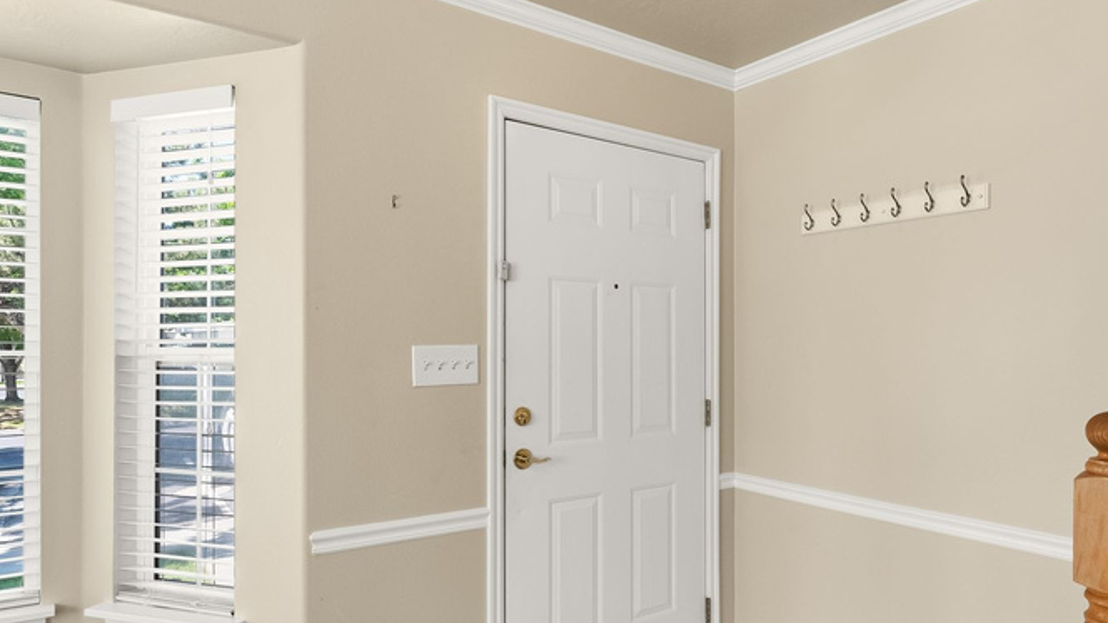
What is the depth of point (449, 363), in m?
2.412
